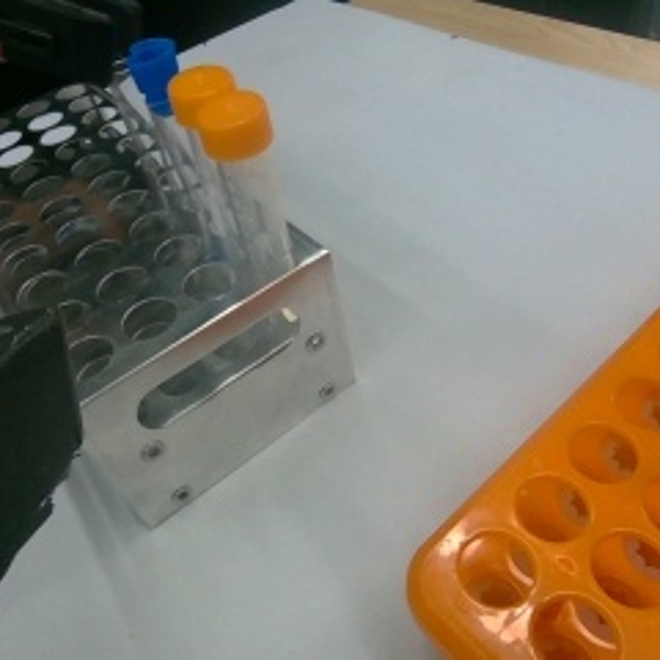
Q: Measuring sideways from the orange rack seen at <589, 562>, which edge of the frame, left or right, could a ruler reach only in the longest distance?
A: left
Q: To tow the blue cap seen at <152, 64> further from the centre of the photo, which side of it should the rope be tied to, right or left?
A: left
